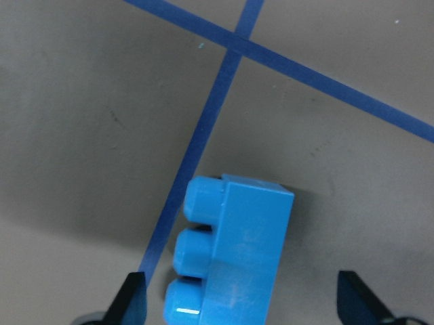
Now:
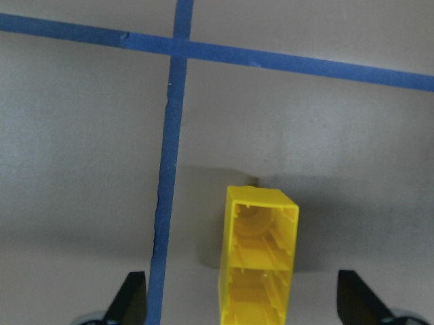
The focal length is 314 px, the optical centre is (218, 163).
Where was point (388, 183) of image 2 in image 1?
[40, 90]
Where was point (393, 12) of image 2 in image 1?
out of view
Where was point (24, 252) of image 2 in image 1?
out of view
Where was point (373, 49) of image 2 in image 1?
out of view
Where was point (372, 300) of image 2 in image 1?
on the gripper
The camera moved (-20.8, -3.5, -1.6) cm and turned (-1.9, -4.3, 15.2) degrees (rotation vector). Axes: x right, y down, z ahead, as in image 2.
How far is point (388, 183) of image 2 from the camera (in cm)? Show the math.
Same point in image 1: (40, 90)
Lens distortion: small
Corrected for the turn = (40, 90) rotated by (1.9, 4.3, -15.2) degrees = (55, 127)
Shift in x = 55 − 388 = -333 px
Pixels from centre = 55 − 218 = -163 px
Depth = (focal length × move right − pixels from centre × move ahead) ÷ shift = (314 × (-20.8) − (-163) × (-1.6)) ÷ (-333) = (-6531.2 − 260.8) ÷ (-333) = -6792 ÷ (-333) = 20.4 cm
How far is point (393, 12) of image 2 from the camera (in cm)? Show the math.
Same point in image 1: out of view, so can't triangulate
Estimated depth ≈ 19.2 cm
